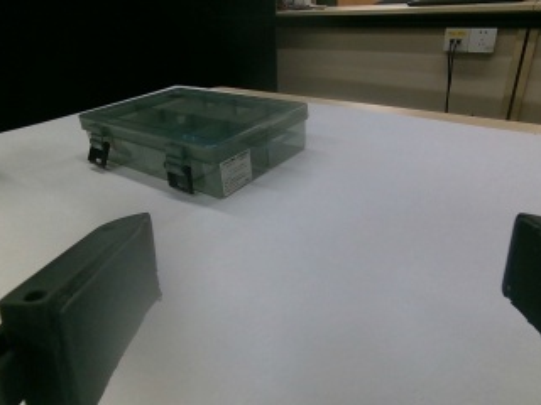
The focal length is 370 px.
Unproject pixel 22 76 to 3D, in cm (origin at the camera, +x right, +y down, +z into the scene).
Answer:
(-50.5, -25.8, 78.1)

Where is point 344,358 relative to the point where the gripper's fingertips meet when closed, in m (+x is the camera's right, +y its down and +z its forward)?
(0.016, 0.063, 0.049)

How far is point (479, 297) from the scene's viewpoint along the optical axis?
0.593ft

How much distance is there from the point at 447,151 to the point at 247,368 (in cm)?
28.2

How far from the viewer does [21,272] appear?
23.8 centimetres

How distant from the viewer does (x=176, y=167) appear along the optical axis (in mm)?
296

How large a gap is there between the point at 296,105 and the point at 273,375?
264 mm

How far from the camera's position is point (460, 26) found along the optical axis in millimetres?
1267

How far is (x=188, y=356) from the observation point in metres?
0.170

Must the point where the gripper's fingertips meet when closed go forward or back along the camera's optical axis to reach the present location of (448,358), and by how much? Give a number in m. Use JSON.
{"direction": "forward", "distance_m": 0.042}

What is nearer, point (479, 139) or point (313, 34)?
point (479, 139)

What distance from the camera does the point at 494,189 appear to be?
27.2cm

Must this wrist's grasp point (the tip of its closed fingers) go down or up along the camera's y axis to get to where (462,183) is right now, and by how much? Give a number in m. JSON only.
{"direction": "up", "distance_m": 0.022}

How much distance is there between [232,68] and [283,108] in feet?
3.088

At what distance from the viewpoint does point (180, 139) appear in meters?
0.293

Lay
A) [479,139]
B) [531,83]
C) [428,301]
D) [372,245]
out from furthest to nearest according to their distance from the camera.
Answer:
1. [531,83]
2. [479,139]
3. [372,245]
4. [428,301]

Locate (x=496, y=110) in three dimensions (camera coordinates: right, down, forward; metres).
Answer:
(0.851, -0.348, 1.322)

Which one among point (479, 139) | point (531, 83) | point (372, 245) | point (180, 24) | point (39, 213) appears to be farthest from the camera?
point (531, 83)

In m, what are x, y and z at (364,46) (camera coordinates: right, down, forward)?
(0.395, -0.657, 1.513)

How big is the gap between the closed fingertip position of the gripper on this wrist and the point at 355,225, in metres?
0.144

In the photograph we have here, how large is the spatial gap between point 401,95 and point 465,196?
4.519ft

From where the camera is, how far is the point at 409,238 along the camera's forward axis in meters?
0.230

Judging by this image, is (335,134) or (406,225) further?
(335,134)

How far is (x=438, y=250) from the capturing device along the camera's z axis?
0.216 m

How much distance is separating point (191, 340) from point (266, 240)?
0.084 meters

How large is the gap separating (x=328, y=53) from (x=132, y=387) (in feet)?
5.500

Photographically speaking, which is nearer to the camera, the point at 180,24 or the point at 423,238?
the point at 423,238
